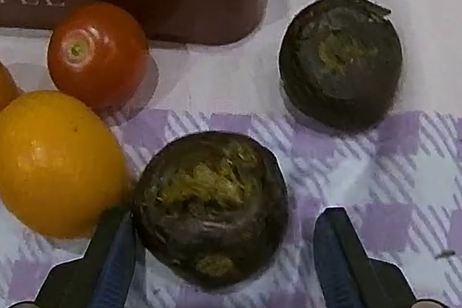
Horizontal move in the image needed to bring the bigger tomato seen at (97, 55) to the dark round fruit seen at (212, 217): right.
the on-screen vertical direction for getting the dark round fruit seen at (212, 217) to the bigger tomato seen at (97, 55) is up
